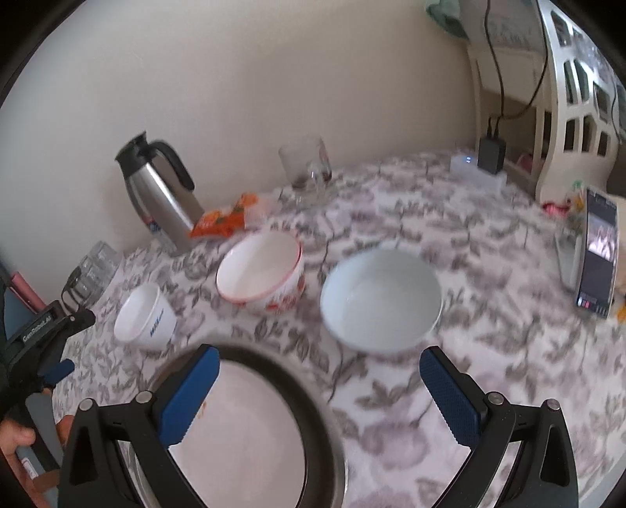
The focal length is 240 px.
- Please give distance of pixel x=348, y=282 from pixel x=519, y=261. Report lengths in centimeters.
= 23.9
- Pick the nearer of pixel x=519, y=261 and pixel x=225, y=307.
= pixel x=519, y=261
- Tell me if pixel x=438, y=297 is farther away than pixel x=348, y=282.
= No.
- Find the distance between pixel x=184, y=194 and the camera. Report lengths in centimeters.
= 42.3
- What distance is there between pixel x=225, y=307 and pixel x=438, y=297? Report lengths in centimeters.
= 27.9
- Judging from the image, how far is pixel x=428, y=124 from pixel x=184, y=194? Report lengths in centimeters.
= 57.2
